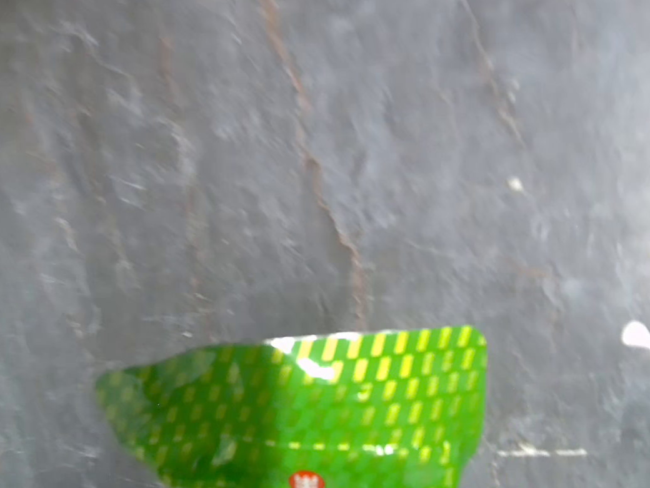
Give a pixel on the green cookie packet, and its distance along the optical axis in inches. (299,420), 2.8 inches
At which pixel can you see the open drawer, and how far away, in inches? I can't find the open drawer in this picture.
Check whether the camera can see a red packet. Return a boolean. false
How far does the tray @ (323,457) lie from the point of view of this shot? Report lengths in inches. I don't see the tray anywhere in the frame.
